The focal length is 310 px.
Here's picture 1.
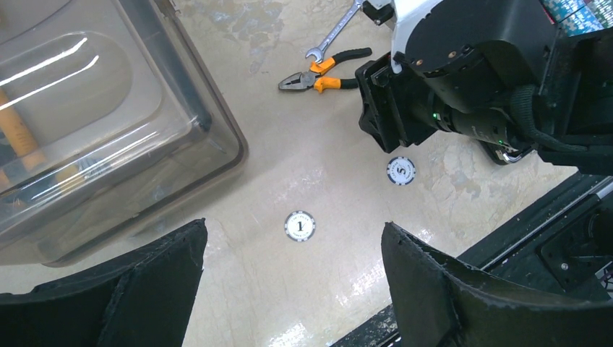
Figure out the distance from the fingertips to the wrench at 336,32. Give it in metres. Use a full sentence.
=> From the end effector fingertips to the wrench at 336,32 it is 0.379 metres.
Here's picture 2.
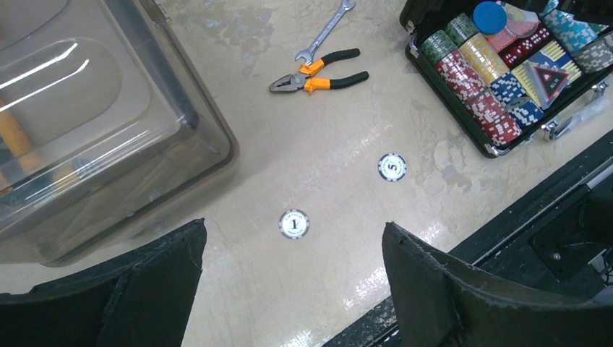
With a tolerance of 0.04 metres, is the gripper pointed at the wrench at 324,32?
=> No
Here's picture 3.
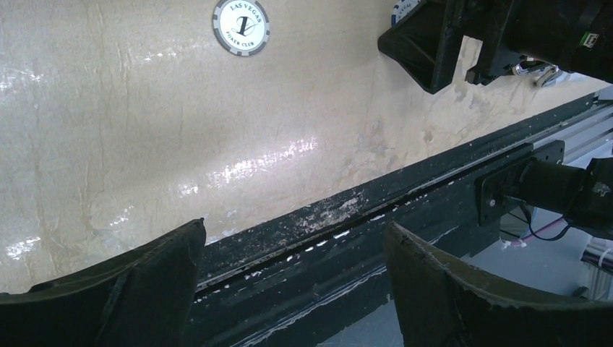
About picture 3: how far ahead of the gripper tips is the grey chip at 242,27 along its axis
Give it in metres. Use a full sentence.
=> The approach-axis offset between the TCP and the grey chip at 242,27 is 0.140 metres.
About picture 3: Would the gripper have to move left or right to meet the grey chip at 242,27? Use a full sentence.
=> For alignment with the grey chip at 242,27, the direction of travel is left.
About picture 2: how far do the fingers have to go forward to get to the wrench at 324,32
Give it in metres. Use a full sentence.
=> For the fingertips to be even with the wrench at 324,32, the arm must advance 0.383 metres.
